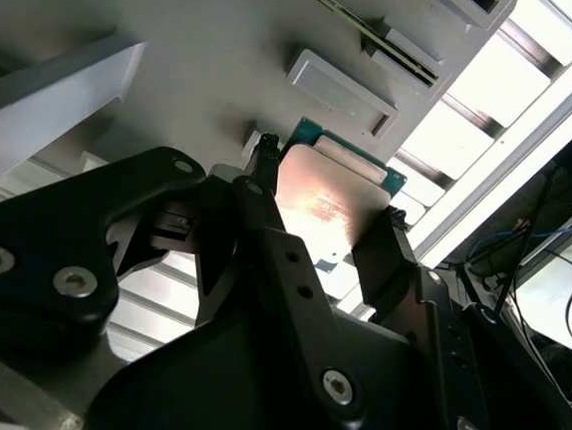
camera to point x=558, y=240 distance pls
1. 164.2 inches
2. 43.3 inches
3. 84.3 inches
2.

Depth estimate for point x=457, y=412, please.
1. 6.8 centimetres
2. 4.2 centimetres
1.

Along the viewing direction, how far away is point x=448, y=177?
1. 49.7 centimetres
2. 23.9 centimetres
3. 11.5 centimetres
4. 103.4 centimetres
2.

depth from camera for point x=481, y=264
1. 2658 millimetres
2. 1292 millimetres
2.

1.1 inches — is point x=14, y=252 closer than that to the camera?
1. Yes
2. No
2.

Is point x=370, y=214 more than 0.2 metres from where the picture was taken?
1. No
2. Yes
1.

